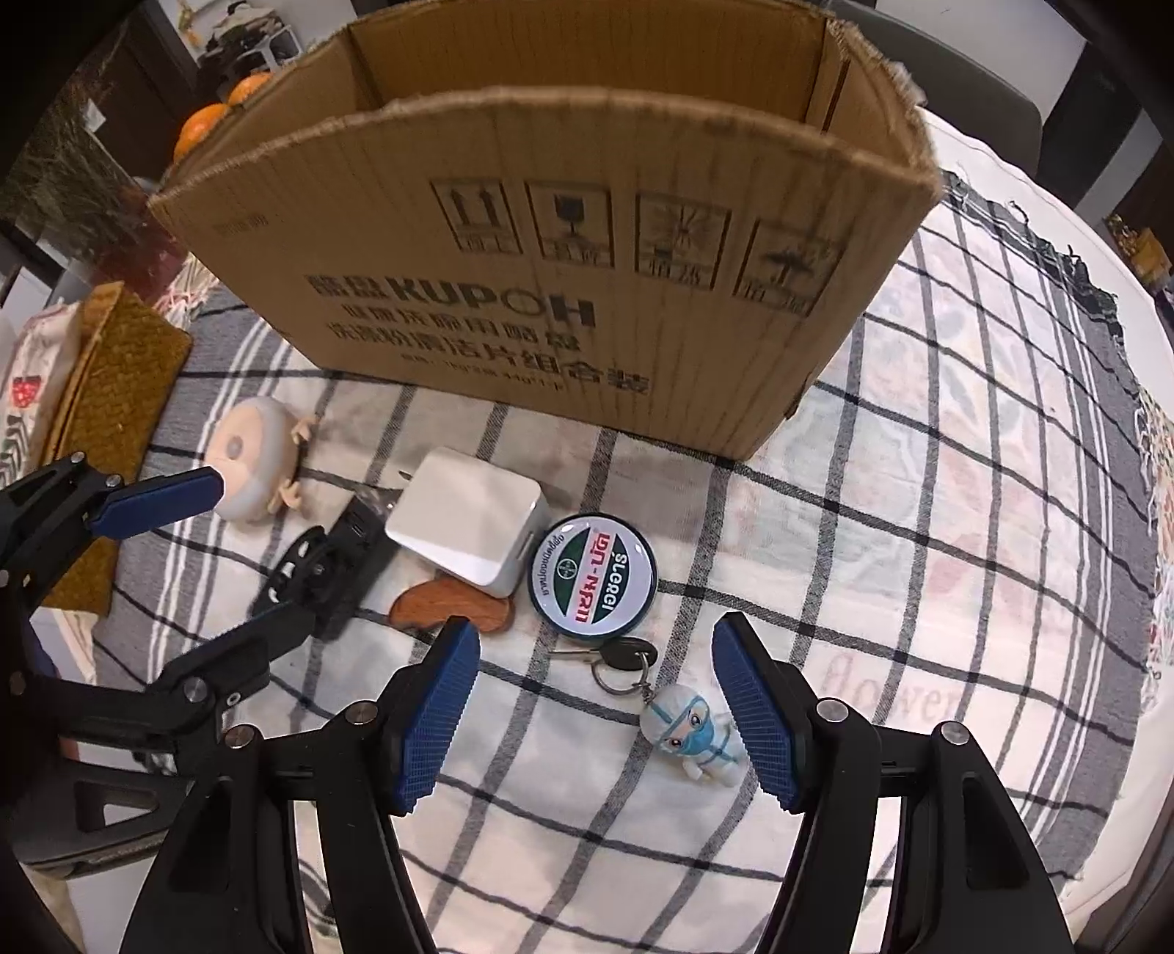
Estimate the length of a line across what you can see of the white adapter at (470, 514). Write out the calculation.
True size ≈ 4.3 cm
Endpoints: (443, 568), (496, 466)
Apparent size = √((496 - 443)² + (568 - 466)²) = 115 px
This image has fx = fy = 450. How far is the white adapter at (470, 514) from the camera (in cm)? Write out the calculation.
Distance = focal length · true size / apparent size = 450 · 4.3 / 115 = 16.8 cm
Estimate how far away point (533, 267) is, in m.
0.093
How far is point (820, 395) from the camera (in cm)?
19.3
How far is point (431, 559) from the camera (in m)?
0.159
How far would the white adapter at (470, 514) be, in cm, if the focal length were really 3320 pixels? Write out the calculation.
Distance = focal length · true size / apparent size = 3320 · 4.3 / 115 = 124.1 cm
